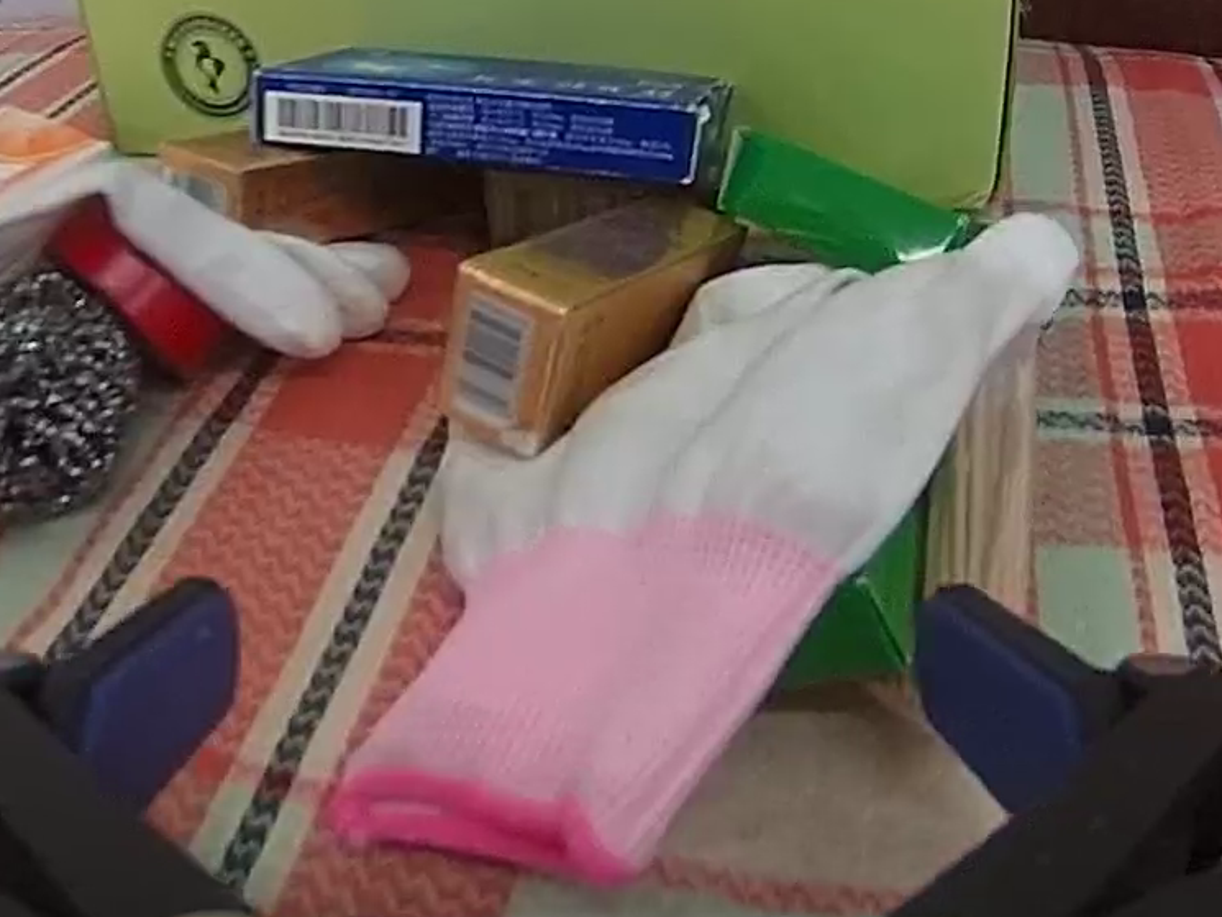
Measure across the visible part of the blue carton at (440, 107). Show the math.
True span ≈ 11.3 cm
Edges: (250, 88), (714, 135)
Span in the image = sqrt((714 - 250)^2 + (135 - 88)^2) = 466 px
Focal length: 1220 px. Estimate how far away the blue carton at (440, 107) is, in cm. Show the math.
Depth = focal length * true span / span in the image = 1220 * 11.3 / 466 = 29.6 cm
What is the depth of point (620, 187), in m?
0.278
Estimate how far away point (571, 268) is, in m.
0.229
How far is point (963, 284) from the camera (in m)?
0.194
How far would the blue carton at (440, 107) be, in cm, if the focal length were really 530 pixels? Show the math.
Depth = focal length * true span / span in the image = 530 * 11.3 / 466 = 12.9 cm
